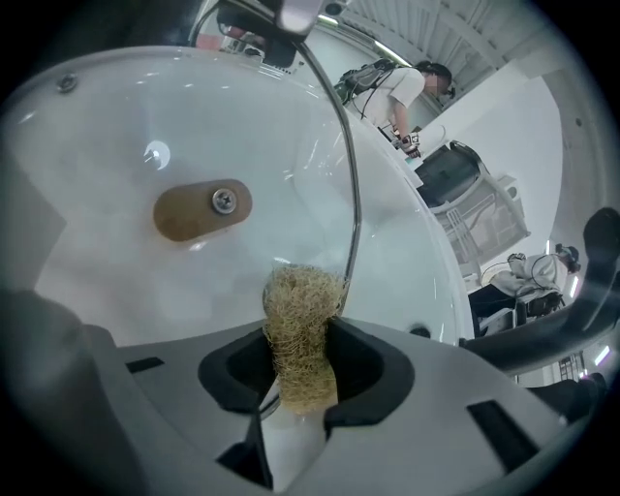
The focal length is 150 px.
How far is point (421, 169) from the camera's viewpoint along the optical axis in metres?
1.094

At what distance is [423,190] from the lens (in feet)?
3.337

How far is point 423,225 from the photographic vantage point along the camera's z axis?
212mm

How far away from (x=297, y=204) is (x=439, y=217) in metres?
1.052

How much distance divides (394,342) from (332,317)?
0.040m

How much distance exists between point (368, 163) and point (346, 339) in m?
0.290

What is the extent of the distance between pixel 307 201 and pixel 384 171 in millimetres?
170

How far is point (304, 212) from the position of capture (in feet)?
0.654

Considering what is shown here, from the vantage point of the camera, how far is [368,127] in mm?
626

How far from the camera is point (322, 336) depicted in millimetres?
82

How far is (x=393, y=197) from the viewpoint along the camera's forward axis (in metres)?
0.248

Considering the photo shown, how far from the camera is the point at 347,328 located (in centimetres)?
7.9

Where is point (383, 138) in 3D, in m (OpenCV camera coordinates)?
(0.401, -0.569, 0.626)

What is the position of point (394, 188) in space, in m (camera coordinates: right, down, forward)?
(0.167, -0.109, 0.247)

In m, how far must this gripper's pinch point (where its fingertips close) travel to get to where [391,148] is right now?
0.897

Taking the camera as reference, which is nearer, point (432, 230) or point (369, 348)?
point (369, 348)

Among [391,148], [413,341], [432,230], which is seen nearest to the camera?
[413,341]

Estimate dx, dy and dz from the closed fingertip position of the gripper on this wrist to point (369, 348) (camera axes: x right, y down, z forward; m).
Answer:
(0.038, -0.002, -0.046)

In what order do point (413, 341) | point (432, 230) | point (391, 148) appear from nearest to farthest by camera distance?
point (413, 341), point (432, 230), point (391, 148)

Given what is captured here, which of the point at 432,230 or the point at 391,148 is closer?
the point at 432,230

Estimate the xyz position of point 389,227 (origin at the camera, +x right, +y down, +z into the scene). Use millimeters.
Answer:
(151, -33, 247)

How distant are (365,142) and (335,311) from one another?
29.5 cm

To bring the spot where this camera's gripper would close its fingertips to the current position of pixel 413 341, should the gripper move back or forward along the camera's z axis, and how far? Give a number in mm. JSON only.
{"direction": "back", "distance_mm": 53}

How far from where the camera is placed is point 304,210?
0.201 m

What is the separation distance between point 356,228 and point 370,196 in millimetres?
76
